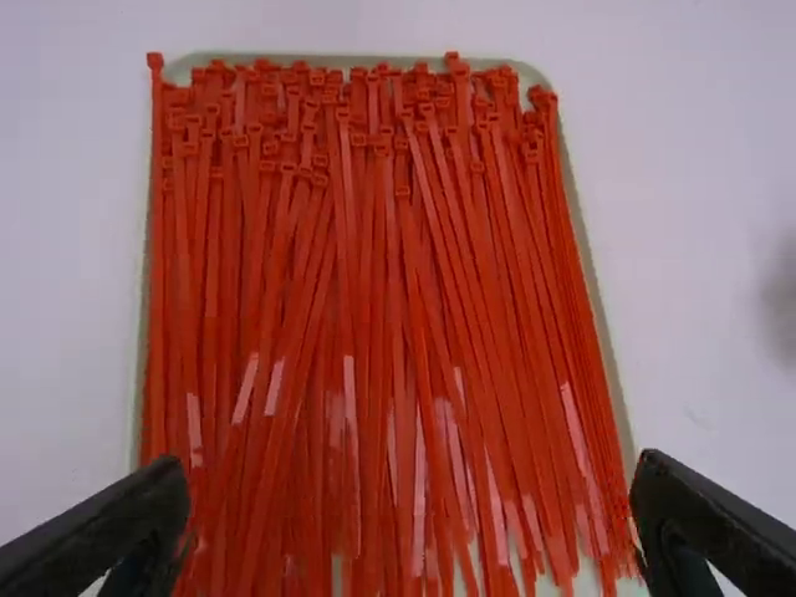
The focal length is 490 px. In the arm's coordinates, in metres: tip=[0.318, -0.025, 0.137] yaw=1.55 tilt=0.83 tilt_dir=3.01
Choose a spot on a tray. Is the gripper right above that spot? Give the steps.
Tray: pixel (521, 65)
Where the gripper would land: (372, 484)
Gap right in the picture ≈ 0.097 m
Gap up in the picture ≈ 0.279 m
Picture right, in the arm's axes = (cos(yaw), sin(yaw)) = (cos(1.55), sin(1.55)) = (0.021, 1.000)
Picture up, in the arm's axes = (-sin(yaw), cos(yaw)) = (-1.000, 0.021)
Move = gap right · picture right + gap up · picture up = 0.097 · (0.021, 1.000) + 0.279 · (-1.000, 0.021) = (-0.277, 0.103) m
New position = tip + move = (0.318, -0.025) + (-0.277, 0.103) = (0.041, 0.078) m
Length of the move = √((-0.277)² + 0.103²) = 0.296 m
Lined up (within 0.02 m)? 0.296 ≥ 0.02, so no
